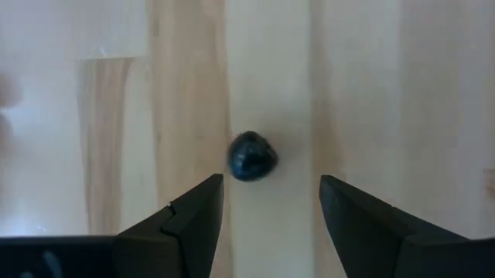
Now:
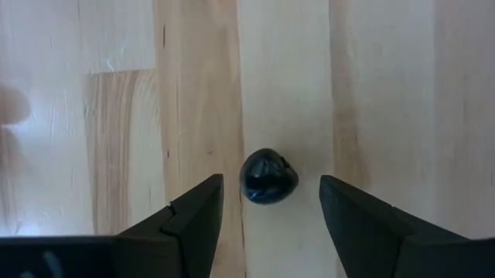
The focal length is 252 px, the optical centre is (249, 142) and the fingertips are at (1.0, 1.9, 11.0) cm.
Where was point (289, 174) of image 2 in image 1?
[270, 154]
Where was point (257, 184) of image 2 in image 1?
[241, 163]
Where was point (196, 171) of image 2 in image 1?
[186, 154]
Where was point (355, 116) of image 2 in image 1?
[330, 111]
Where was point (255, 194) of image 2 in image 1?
[239, 173]
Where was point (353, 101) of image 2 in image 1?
[329, 97]
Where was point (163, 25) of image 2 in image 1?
[156, 16]
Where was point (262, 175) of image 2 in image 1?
[247, 156]
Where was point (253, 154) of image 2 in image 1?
[238, 136]
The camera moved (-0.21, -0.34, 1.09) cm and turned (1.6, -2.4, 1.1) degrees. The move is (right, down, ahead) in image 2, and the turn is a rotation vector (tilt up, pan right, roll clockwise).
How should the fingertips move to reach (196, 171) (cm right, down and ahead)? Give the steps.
In image 1: (186, 154)
Lens distortion: small
Corrected for the turn = (186, 154) rotated by (-1.6, 2.4, -1.1) degrees = (197, 162)
Disparity in y = 162 - 171 = -9 px, too small to triangulate
Depth ≈ 13.2 cm
Right of the camera = (x - centre x) × depth / focal length = (196 - 249) × 13.2 / 252 = -2.8 cm
Down from the camera = (y - centre y) × depth / focal length = (171 - 142) × 13.2 / 252 = 1.5 cm
From the fingertips = (right, down, depth) - fingertips = (-2.8, 1.5, 13.2) - (1.0, 1.9, 11.0) = (-3.8, -0.4, 2.2) cm
Would the fingertips close on that exact spot? no
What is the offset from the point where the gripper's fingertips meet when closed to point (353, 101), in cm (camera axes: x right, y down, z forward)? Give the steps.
In image 1: (329, 97)
Lens distortion: small
Corrected for the turn = (329, 97) rotated by (-1.6, 2.4, -1.1) degrees = (340, 102)
Disparity in x = 340 - 353 = -13 px
Pixels from centre = 340 - 249 = 91 px
Depth = (focal length × move right - pixels from centre × move ahead) / disparity = (252 × (-0.21) - 91 × 1.09) / (-13) = (-52.92 - 99.19) / (-13) = -152.11 / (-13) = 11.7 cm
Right of the camera = (x - centre x) × depth / focal length = (353 - 249) × 11.7 / 252 = 4.8 cm
Down from the camera = (y - centre y) × depth / focal length = (101 - 142) × 11.7 / 252 = -1.9 cm
From the fingertips = (right, down, depth) - fingertips = (4.8, -1.9, 11.7) - (1.0, 1.9, 11.0) = (3.8, -3.8, 0.7) cm
Would the fingertips close on that exact spot? no
